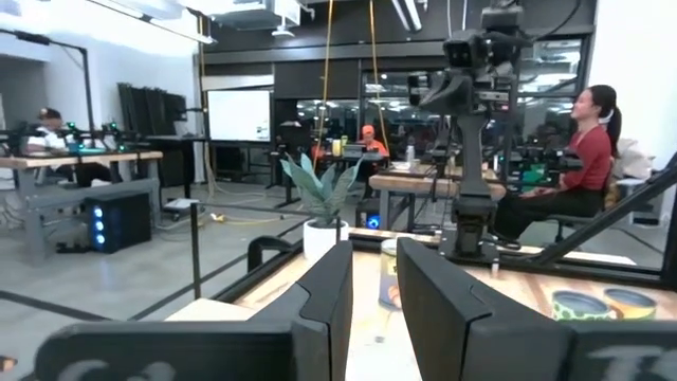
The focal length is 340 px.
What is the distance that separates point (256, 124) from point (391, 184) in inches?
106.42

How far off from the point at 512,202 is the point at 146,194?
3.111 meters

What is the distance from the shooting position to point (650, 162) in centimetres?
247.6

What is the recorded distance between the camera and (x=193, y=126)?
4578 mm

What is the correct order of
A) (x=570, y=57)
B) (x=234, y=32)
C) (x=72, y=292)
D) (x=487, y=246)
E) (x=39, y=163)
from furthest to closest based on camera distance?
1. (x=234, y=32)
2. (x=570, y=57)
3. (x=39, y=163)
4. (x=72, y=292)
5. (x=487, y=246)

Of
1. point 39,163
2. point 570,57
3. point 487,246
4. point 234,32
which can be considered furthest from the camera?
point 234,32

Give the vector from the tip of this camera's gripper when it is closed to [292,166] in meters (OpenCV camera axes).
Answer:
(-0.115, -0.076, 0.617)

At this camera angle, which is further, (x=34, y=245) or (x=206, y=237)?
(x=206, y=237)

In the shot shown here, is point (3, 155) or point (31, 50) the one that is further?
point (31, 50)

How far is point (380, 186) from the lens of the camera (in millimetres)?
2031

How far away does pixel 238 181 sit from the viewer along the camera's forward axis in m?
5.269

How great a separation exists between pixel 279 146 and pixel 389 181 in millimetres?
2555

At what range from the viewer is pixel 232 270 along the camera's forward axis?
2.682 metres

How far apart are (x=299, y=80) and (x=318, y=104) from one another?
40.6 centimetres

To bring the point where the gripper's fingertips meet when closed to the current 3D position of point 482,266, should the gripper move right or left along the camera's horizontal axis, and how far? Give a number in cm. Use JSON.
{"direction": "right", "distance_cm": 28.7}

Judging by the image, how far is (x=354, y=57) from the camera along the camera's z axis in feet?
14.251

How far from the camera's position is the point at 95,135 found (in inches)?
131.09

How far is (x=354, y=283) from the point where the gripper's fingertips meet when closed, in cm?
55.1

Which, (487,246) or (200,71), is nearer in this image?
(487,246)

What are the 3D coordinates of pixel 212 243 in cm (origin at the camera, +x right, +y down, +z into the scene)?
(-122.7, 47.5, 322.6)

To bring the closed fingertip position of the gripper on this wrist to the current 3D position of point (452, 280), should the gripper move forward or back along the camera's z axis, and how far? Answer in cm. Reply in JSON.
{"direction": "back", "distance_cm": 3.6}

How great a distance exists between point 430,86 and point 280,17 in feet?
14.615

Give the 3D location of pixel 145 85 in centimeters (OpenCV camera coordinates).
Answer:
(-240.1, -132.3, 414.8)

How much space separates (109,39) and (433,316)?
4869 mm

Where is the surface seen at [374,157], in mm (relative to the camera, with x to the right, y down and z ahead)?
(341, -378, 3562)

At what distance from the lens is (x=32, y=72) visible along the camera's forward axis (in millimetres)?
3418

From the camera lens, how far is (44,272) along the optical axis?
253.5 centimetres
